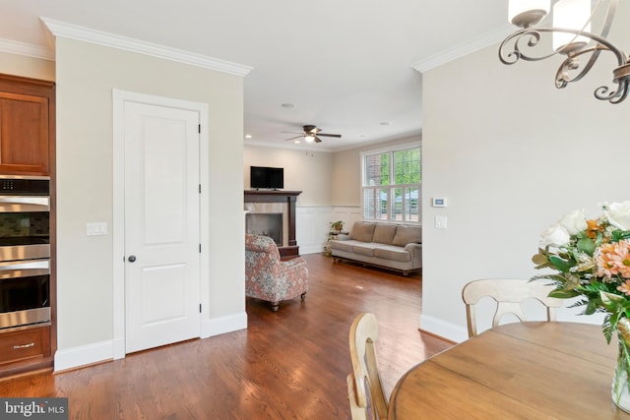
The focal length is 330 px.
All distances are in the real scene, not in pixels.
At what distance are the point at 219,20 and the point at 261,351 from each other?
282 centimetres

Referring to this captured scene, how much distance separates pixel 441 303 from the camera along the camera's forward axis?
328 cm

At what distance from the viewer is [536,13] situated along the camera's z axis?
1226 mm

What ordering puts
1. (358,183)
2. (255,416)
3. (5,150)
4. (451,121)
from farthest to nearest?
(358,183), (451,121), (5,150), (255,416)

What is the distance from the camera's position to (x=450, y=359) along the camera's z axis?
1230 mm

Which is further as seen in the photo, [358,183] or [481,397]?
[358,183]

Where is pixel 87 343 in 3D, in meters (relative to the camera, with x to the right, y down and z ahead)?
(-1.90, 1.12, 2.74)

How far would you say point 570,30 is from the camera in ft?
4.09

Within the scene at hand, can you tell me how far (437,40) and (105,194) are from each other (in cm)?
318

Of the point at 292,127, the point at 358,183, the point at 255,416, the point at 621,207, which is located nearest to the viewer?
the point at 621,207

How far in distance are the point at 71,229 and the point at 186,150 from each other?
3.80ft

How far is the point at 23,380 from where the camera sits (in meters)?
2.50

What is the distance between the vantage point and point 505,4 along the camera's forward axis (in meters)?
2.34

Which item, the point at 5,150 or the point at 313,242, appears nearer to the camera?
the point at 5,150

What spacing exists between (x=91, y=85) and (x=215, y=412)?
272cm

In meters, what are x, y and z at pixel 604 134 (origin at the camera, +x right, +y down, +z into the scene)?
(2.00, -0.52, 2.27)

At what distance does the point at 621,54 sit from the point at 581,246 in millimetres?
853

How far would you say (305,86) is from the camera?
160 inches

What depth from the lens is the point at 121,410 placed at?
2150 mm

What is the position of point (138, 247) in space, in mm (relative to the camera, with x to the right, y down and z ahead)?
(-1593, 337, 2965)

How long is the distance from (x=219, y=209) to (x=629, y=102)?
334cm

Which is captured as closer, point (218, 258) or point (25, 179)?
point (25, 179)

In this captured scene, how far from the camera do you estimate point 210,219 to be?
3312 millimetres
